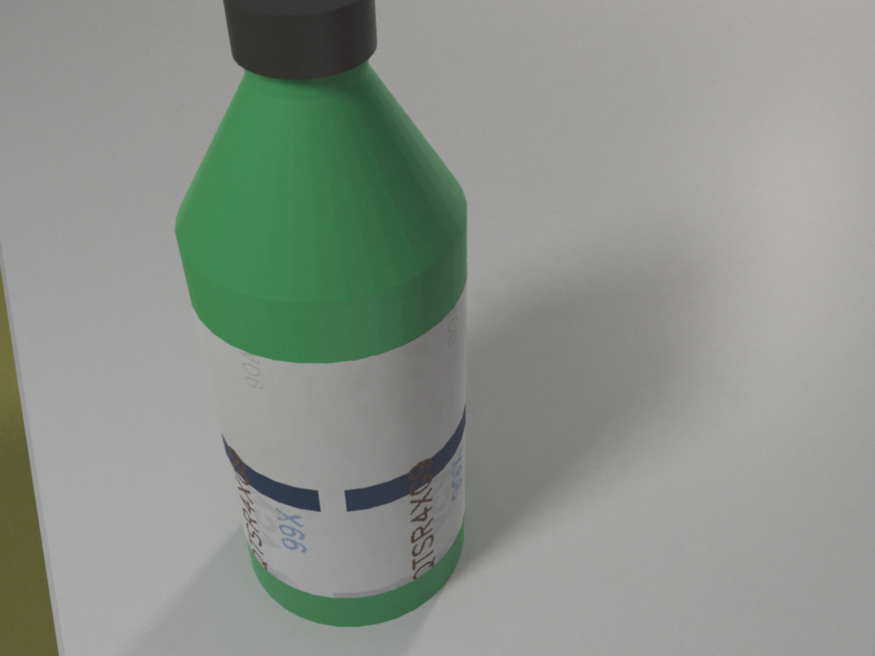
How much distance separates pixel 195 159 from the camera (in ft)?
1.574

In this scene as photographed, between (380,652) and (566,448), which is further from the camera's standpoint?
(566,448)

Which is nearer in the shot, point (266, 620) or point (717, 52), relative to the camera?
point (266, 620)

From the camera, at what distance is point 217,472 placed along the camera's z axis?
0.328 metres

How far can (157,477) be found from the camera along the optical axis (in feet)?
1.074

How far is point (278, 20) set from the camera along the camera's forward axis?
0.182 metres

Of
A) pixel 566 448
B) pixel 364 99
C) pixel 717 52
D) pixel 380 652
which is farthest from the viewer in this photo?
pixel 717 52

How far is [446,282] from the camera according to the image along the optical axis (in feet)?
0.721

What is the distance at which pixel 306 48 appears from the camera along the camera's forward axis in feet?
0.610

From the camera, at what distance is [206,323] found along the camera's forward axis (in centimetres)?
22.3

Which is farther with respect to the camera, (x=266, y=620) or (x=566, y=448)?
(x=566, y=448)

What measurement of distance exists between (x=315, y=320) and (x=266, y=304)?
11 millimetres

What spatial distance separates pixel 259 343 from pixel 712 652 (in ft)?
0.524

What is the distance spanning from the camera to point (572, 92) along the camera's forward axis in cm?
52.7

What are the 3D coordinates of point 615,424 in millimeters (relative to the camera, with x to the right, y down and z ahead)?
(63, 34, 343)

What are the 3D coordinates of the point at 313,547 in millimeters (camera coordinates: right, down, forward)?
(-33, 59, 260)

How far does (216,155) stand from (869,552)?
0.229 metres

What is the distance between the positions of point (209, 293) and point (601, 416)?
176 millimetres

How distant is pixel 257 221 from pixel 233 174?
0.038 feet

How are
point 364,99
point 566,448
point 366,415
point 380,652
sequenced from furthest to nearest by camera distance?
1. point 566,448
2. point 380,652
3. point 366,415
4. point 364,99

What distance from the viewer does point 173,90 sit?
0.534 m

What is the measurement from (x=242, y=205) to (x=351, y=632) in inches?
5.51

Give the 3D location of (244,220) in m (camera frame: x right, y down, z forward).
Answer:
(-0.040, -0.022, 0.203)
